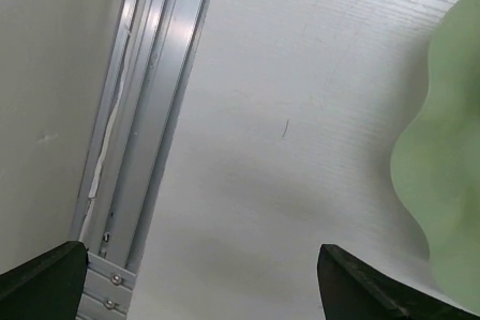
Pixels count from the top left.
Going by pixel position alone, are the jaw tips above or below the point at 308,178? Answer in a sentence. In the picture, the jaw tips are below the point at 308,178.
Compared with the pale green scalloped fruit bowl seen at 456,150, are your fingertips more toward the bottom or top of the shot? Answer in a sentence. The fingertips are closer to the bottom edge than the pale green scalloped fruit bowl seen at 456,150.
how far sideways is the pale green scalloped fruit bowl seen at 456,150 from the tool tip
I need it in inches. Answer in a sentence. To be in line with the pale green scalloped fruit bowl seen at 456,150, the fingertips should slide 6 inches to the right.
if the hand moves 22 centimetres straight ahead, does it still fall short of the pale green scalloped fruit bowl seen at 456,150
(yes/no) No.
